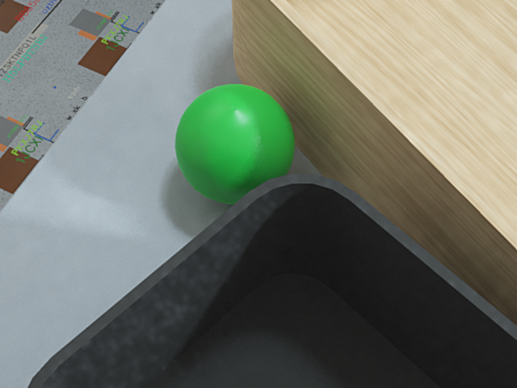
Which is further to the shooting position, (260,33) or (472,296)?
(260,33)

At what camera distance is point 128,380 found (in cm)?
31.6

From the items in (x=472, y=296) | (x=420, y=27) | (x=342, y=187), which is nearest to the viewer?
(x=472, y=296)

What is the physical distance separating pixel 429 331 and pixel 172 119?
179 mm

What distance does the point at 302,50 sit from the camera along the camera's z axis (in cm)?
34.2

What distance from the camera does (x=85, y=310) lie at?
1.175 ft

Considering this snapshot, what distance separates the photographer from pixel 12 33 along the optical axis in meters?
1.577

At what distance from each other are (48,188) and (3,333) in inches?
3.01

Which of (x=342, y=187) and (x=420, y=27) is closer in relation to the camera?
(x=342, y=187)

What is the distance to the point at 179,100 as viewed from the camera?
1.375 feet

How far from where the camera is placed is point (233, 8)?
15.38 inches

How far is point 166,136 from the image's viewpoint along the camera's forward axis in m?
0.407

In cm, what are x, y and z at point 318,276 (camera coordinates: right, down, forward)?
(2.8, 3.8, 36.0)

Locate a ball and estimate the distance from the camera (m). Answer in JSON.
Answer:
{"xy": [233, 141], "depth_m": 0.342}

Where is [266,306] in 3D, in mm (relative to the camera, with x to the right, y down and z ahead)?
(3, 51, 356)

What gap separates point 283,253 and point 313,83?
7.7 cm

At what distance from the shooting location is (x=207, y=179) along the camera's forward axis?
352mm

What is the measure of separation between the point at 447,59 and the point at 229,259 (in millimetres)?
194
